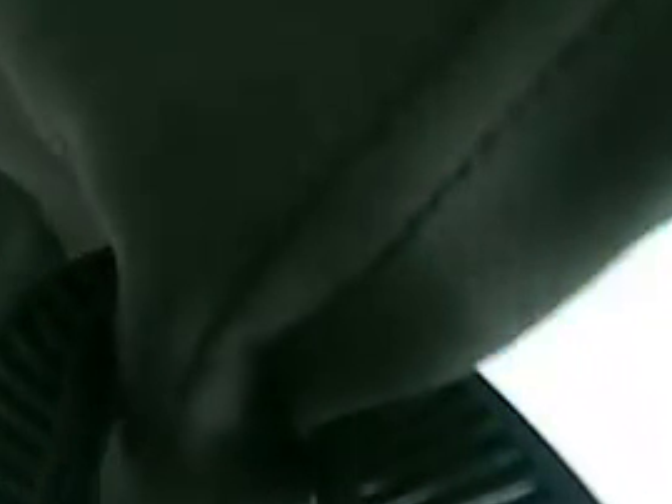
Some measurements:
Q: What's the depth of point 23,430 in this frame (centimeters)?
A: 10.0
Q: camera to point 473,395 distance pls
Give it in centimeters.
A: 10.7
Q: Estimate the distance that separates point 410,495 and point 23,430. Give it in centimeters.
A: 3.4
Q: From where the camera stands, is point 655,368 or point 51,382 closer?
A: point 51,382
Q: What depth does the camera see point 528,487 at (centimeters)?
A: 9.6
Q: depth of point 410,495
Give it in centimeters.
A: 9.6
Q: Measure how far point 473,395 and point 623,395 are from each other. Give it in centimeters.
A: 25.6
